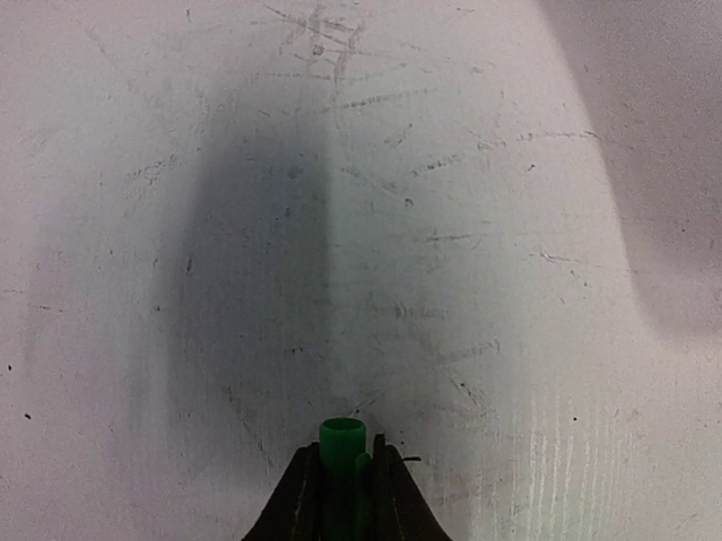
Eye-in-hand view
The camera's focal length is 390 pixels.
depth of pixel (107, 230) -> The camera is 10.8 centimetres from pixel (107, 230).
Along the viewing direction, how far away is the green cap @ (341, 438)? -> About 8.3 centimetres.
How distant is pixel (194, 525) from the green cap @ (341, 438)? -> 6.3 centimetres
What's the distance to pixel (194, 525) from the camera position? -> Pixel (194, 525) sits about 9.3 centimetres away.
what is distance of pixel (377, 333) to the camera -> Roughly 10.6 centimetres from the viewpoint.
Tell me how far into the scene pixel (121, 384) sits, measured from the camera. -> 10.0 centimetres.
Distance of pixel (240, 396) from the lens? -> Somewhere near 10.1 centimetres.
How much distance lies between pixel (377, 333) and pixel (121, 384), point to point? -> Around 8.1 centimetres, point to point.
